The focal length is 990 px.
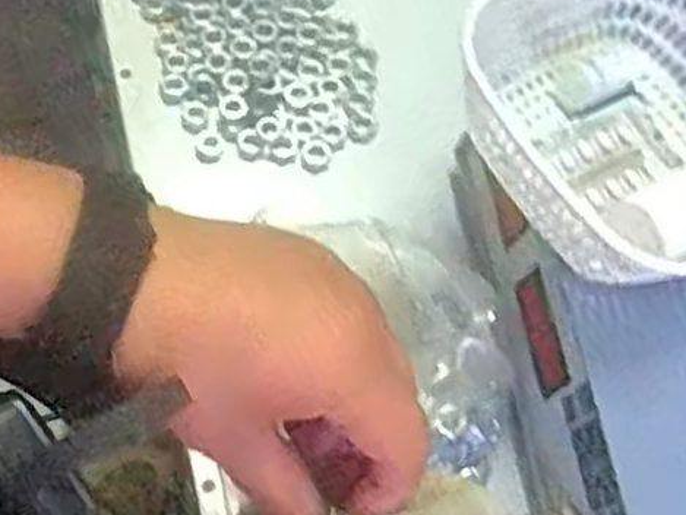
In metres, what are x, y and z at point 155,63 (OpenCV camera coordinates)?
(-0.121, -0.125, 0.638)

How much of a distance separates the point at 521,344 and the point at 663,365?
67mm

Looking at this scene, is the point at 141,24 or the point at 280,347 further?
the point at 141,24

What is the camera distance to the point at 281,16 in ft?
2.153

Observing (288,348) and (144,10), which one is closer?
(288,348)

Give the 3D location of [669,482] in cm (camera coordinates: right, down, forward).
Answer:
(14.7, 10.3, 47.8)

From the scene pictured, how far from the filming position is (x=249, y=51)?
64.0 centimetres

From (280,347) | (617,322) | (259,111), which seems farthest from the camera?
(259,111)

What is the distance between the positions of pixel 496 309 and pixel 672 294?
3.26 inches

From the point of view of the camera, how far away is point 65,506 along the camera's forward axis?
1.007 feet

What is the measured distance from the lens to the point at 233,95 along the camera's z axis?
627mm

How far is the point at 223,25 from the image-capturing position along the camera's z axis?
647 millimetres

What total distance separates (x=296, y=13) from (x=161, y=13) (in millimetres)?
88

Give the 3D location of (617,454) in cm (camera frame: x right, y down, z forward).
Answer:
(12.6, 9.2, 48.5)

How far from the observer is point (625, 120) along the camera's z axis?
0.550 meters

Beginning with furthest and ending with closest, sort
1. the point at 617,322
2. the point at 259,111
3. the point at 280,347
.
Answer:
the point at 259,111 > the point at 617,322 > the point at 280,347

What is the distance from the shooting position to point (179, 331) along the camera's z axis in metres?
0.284

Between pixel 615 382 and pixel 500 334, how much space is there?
6.2cm

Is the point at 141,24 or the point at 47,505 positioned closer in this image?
the point at 47,505

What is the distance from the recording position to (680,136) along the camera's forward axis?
0.552 meters

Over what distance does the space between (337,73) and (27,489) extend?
0.406 meters

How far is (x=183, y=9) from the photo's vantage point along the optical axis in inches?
25.68

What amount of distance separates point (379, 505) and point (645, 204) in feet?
0.795
